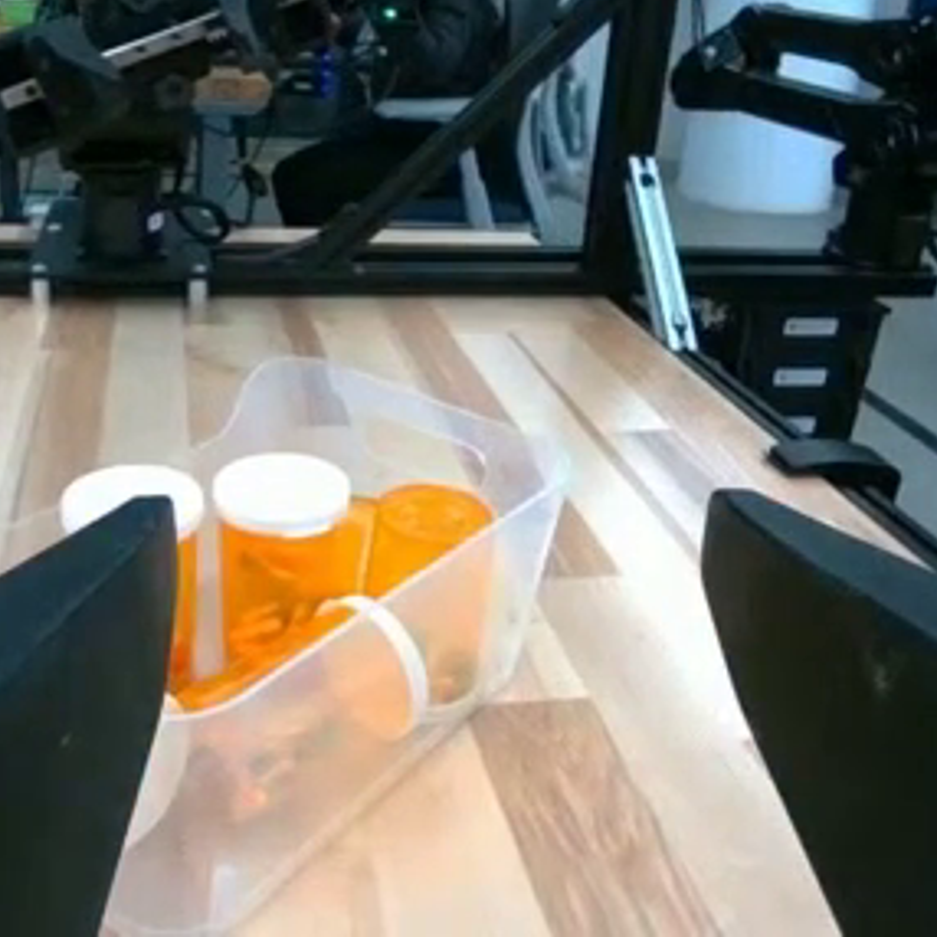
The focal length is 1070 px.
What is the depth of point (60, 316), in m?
0.73
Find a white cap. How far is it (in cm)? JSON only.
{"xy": [286, 493], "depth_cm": 36.0}
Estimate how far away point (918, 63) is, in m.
0.81
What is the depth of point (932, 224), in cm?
86.8
